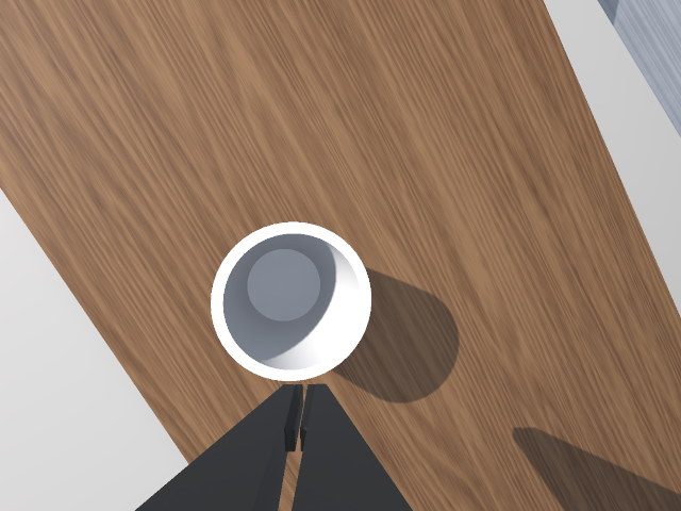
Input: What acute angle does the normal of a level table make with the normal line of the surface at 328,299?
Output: 80 deg.
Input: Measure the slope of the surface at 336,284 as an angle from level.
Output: 81 deg.
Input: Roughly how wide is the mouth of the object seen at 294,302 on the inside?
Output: 5 centimeters.
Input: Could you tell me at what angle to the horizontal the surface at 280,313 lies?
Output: 0 deg.
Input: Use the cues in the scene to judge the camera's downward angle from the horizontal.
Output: 78 deg.
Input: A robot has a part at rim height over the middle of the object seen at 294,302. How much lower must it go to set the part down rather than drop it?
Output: 5 centimeters.
